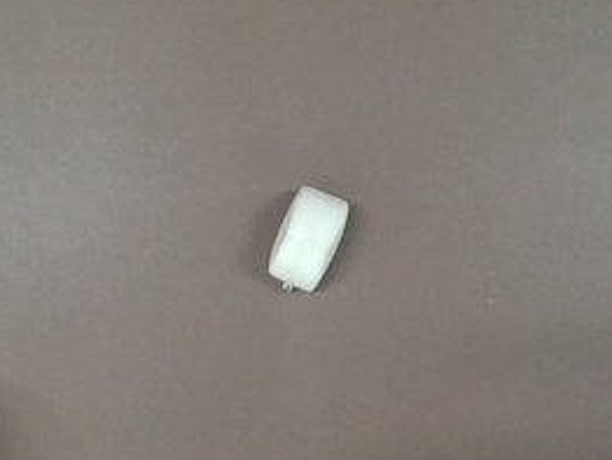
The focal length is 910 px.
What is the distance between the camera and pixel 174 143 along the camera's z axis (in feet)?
2.006

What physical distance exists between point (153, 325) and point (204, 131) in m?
0.134

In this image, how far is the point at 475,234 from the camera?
618mm

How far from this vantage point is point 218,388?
1.990ft

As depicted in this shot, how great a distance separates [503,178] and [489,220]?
0.029 m

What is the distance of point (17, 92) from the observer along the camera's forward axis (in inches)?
23.94

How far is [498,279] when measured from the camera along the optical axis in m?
0.617

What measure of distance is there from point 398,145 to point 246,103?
104 mm

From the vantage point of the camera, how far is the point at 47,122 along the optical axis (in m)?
0.608

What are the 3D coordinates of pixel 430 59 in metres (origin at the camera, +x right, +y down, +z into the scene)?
(0.081, -0.110, 0.620)

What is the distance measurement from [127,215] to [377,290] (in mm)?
175

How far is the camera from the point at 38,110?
60.8 centimetres

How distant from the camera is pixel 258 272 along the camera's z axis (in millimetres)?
611

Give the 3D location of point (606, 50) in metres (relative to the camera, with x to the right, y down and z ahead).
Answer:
(0.195, -0.115, 0.625)

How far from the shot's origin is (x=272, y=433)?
607 millimetres

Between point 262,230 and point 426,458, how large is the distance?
0.627ft

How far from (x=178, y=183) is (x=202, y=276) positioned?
6.4cm

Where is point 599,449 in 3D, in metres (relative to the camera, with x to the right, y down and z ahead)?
(0.199, 0.150, 0.616)
